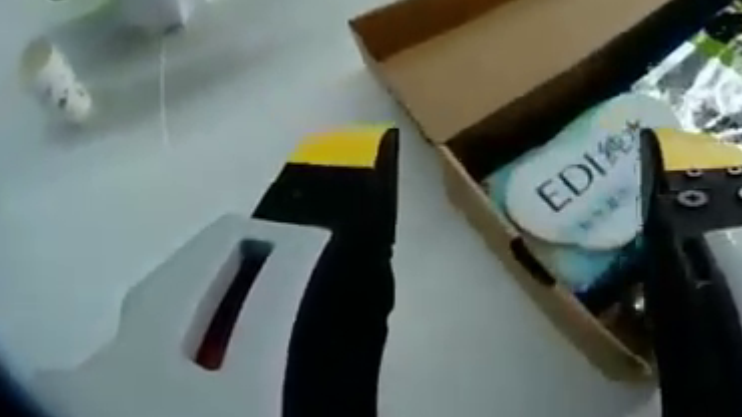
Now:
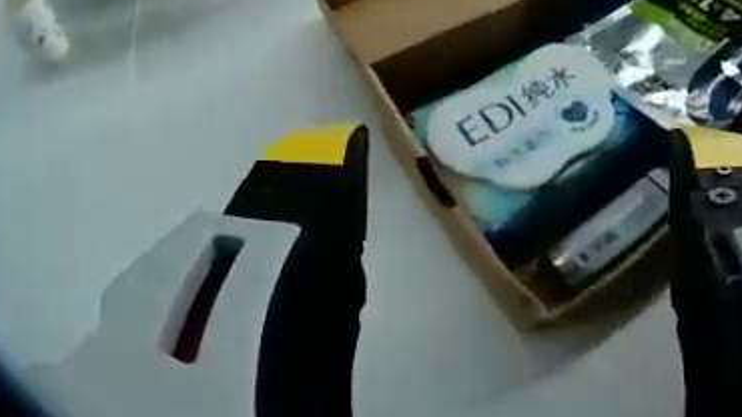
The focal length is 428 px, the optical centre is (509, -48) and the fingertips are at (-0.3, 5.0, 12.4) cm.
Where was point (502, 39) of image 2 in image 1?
[569, 90]
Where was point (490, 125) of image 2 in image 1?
[571, 188]
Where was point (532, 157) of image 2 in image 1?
[614, 216]
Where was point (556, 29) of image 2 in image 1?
[623, 75]
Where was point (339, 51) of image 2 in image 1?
[390, 104]
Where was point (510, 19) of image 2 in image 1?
[574, 67]
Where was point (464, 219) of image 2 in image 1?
[555, 286]
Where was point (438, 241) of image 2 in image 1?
[521, 301]
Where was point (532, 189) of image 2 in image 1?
[616, 249]
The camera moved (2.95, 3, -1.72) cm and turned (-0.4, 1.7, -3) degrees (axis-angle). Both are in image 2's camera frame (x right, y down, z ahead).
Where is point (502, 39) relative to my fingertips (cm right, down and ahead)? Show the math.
In image 1: (569, 90)
Lens distortion: too large to triangulate
Depth: about 26.0 cm
Right of the camera = (x - centre x) * depth / focal length = (502 - 509) * 26.0 / 428 = -0.4 cm
Down from the camera = (y - centre y) * depth / focal length = (39 - (-48)) * 26.0 / 428 = 5.3 cm
From the fingertips = (right, down, depth) - fingertips = (-0.4, 5.3, 26.0) - (-0.3, 5.0, 12.4) = (-0.1, 0.3, 13.6) cm
Between the fingers? no
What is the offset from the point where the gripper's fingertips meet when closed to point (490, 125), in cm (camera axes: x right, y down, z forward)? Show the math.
In image 1: (571, 188)
Lens distortion: too large to triangulate
Depth: about 21.4 cm
Right of the camera: about -1.0 cm
Down from the camera: about 9.2 cm
From the fingertips = (right, down, depth) - fingertips = (-1.0, 9.2, 21.4) - (-0.3, 5.0, 12.4) = (-0.7, 4.2, 9.0) cm
Between the fingers? no
